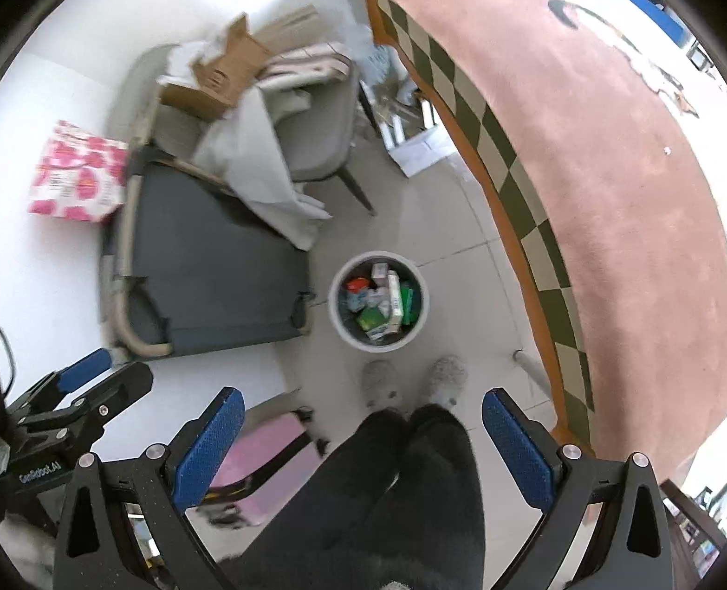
<question>So is point (356, 310) further from the camera than 38 cm, would you say?</question>
<answer>Yes</answer>
<question>Point (237, 212) is how far from the camera? I need it in cm.</question>
<answer>~66.4 cm</answer>
<question>What's the depth to point (199, 157)? I need it in cm.</question>
<answer>~55.0 cm</answer>
<question>Say whether point (173, 424) is located less than 100 cm from the camera that shot this.</question>
<answer>Yes</answer>
<question>From this vantage point, how far off is point (402, 252)? I need it in cm.</question>
<answer>~94.0 cm</answer>
<question>Is the separation between point (421, 238) and the camera under 40 cm?</question>
<answer>No</answer>
<question>Depth reading at point (429, 349)? I need it in cm.</question>
<answer>~90.1 cm</answer>
